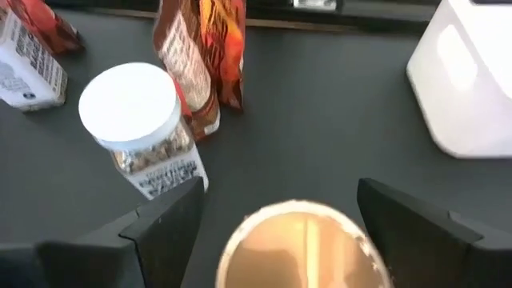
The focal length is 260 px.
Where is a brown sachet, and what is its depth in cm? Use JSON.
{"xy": [177, 36], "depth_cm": 15.4}
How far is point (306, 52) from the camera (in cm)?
29.5
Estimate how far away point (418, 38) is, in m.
0.31
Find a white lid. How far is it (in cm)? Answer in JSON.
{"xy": [129, 105], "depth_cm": 12.2}
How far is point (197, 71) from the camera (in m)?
0.18
